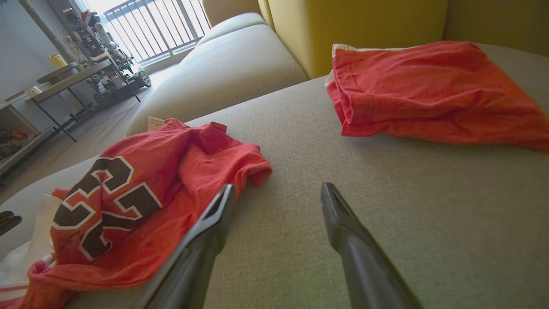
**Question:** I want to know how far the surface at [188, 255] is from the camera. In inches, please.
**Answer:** 3 inches

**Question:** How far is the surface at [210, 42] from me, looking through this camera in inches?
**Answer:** 51 inches

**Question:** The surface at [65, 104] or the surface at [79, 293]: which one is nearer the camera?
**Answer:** The surface at [79, 293]

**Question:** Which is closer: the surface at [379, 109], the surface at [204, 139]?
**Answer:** The surface at [379, 109]

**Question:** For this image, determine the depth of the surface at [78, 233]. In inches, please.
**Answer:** 6 inches

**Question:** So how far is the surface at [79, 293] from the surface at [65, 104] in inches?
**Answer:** 125 inches

